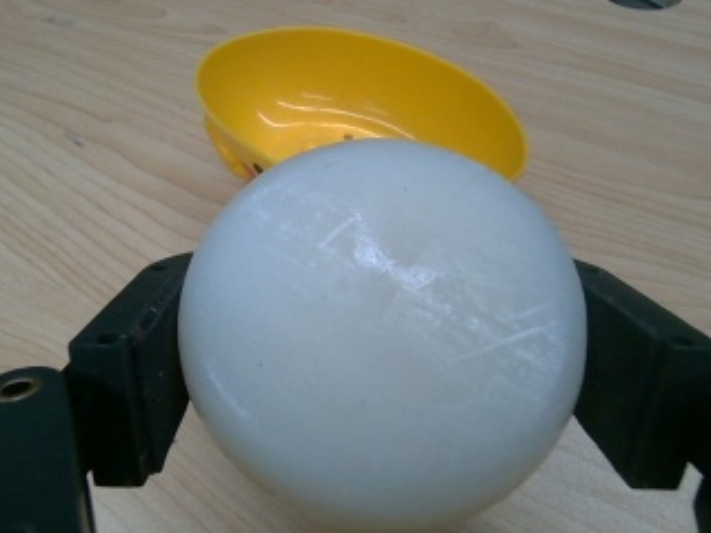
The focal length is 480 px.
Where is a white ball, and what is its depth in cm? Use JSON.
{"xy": [383, 327], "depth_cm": 6.7}
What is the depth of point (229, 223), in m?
0.077
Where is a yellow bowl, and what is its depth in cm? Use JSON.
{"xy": [303, 87], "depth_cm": 20.5}
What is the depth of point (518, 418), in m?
0.065
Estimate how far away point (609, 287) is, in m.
0.083
